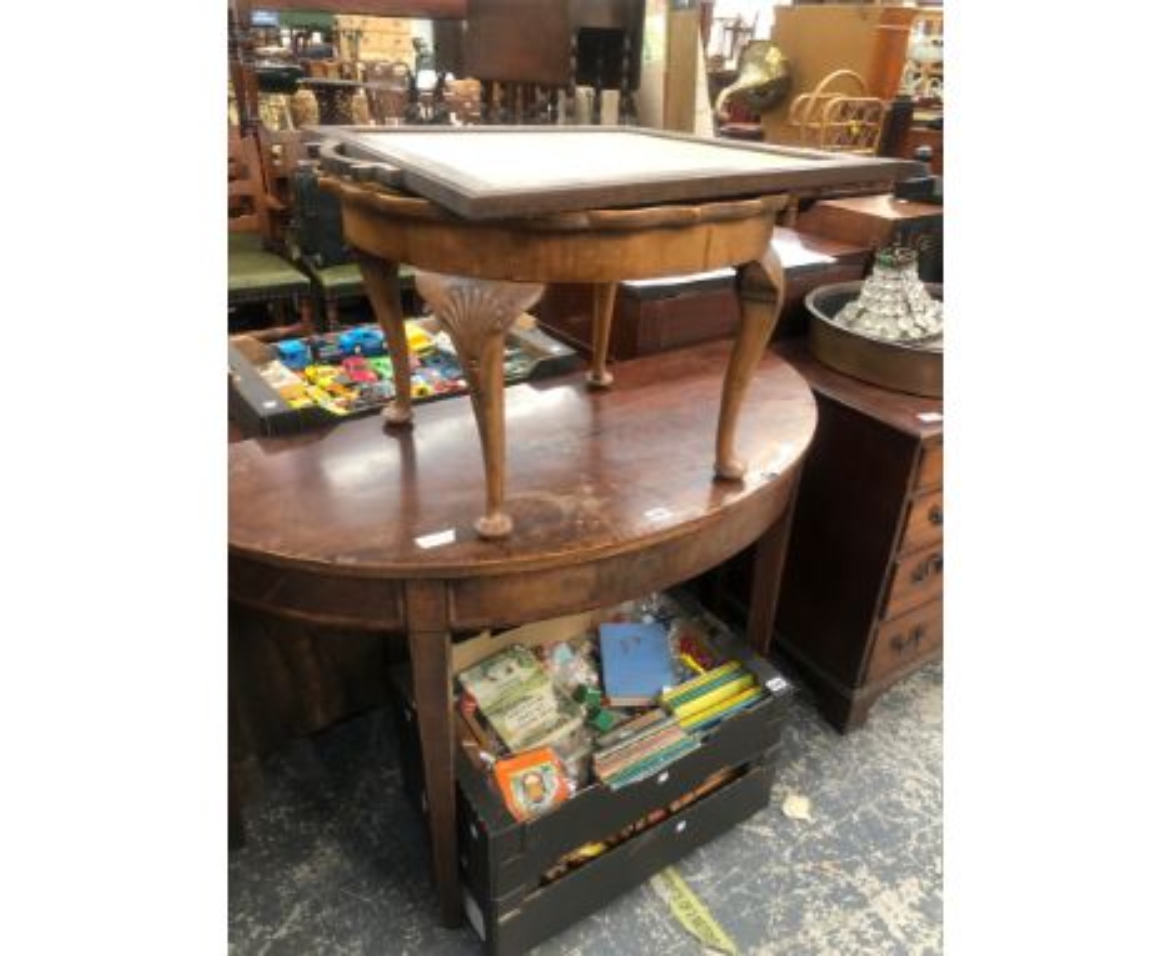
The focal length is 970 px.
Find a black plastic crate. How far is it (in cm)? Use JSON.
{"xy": [594, 809], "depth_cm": 142.2}
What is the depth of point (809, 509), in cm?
188.5
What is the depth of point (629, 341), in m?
1.807
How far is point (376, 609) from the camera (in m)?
1.176
